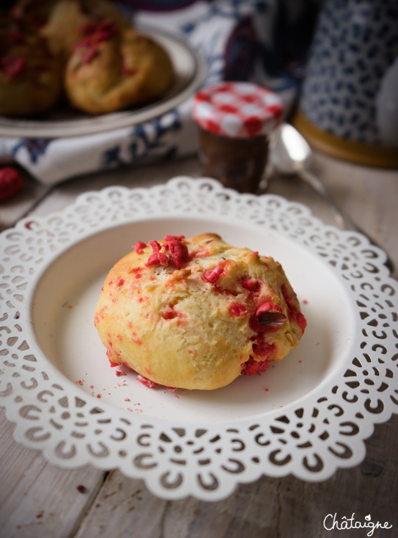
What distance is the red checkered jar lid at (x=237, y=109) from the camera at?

0.321 m

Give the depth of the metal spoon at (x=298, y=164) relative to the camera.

0.356 m

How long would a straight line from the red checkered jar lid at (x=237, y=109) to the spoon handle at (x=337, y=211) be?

0.065 m

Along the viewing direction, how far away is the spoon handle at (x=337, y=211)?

0.331 m

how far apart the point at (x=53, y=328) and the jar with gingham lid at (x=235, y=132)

0.118 m

